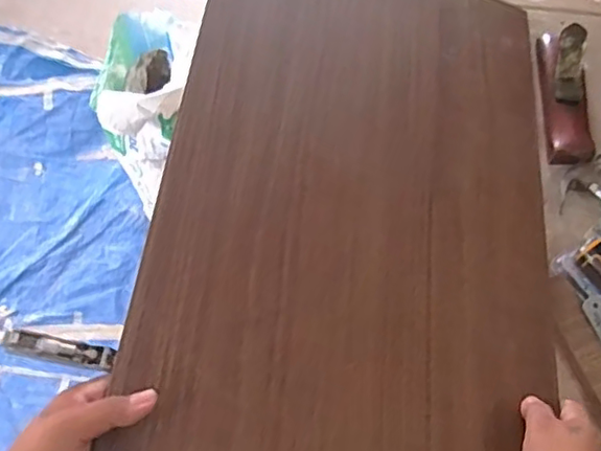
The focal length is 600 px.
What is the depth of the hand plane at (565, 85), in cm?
74.6
